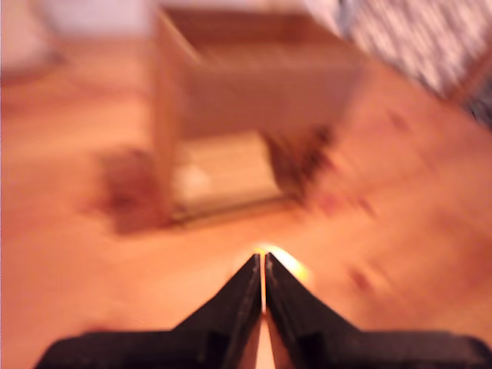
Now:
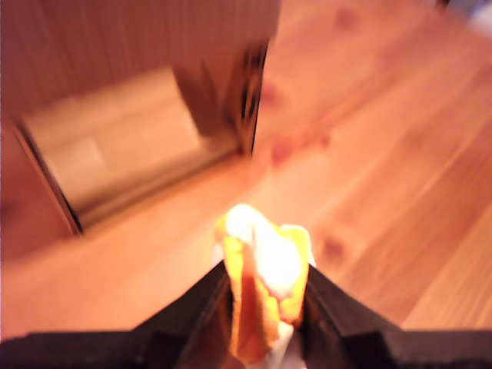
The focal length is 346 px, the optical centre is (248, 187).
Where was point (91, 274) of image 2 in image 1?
[179, 255]
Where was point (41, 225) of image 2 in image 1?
[150, 213]
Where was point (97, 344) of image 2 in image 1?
on the gripper
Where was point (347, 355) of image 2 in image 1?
on the gripper
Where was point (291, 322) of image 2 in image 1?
moved
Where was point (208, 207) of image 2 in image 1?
[269, 231]
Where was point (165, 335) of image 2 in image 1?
on the gripper
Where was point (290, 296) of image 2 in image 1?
moved
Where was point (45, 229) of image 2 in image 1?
[153, 217]
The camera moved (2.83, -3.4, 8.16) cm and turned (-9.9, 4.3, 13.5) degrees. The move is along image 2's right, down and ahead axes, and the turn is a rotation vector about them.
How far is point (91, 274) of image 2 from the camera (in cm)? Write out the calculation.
Same point in image 1: (179, 255)
Lens distortion: small
Without the rotation = (179, 255) rotated by (9.9, -4.3, -13.5) degrees = (164, 213)
Shift in x = 164 - 91 = 73 px
Pixels from centre = 164 - 248 = -84 px
Depth = (focal length * move right - pixels from centre * move ahead) / shift = (346 * 2.83 - (-84) * 8.16) / 73 = (979.18 - (-685.44)) / 73 = 1664.62 / 73 = 22.8 cm
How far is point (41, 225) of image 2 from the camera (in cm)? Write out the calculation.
Same point in image 1: (150, 213)
Lens distortion: small
Without the rotation = (150, 213) rotated by (9.9, -4.3, -13.5) degrees = (124, 179)
Shift in x = 124 - 41 = 83 px
Pixels from centre = 124 - 248 = -124 px
Depth = (focal length * move right - pixels from centre * move ahead) / shift = (346 * 2.83 - (-124) * 8.16) / 83 = (979.18 - (-1011.84)) / 83 = 1991.02 / 83 = 24.0 cm
